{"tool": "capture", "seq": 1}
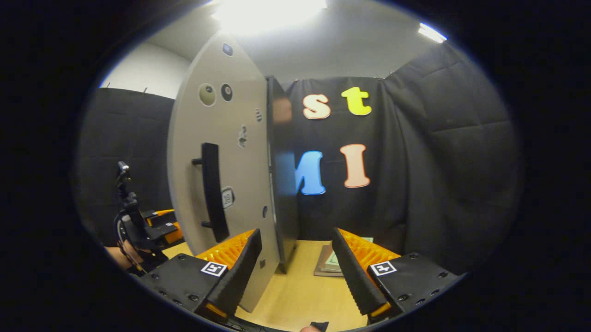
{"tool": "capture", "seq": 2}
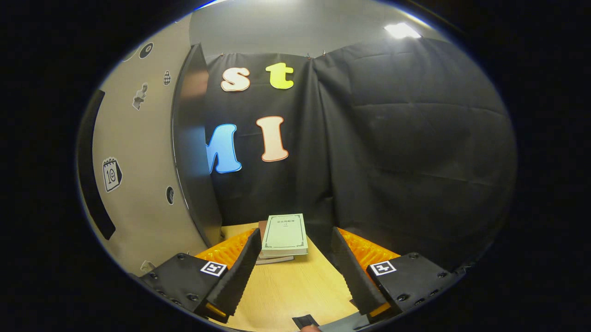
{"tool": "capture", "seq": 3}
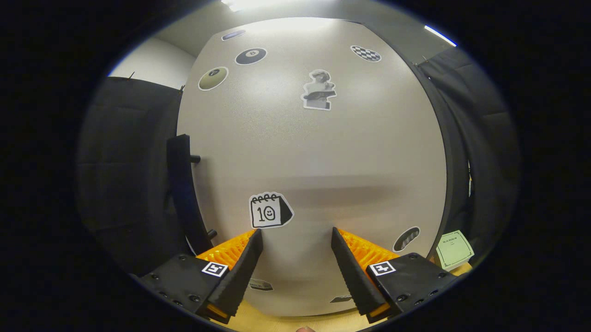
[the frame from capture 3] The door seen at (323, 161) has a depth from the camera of 0.15 m.
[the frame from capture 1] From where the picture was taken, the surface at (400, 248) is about 0.60 m away.
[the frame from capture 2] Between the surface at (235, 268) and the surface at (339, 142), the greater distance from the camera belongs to the surface at (339, 142).
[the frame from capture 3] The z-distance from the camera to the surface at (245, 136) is 0.15 m.
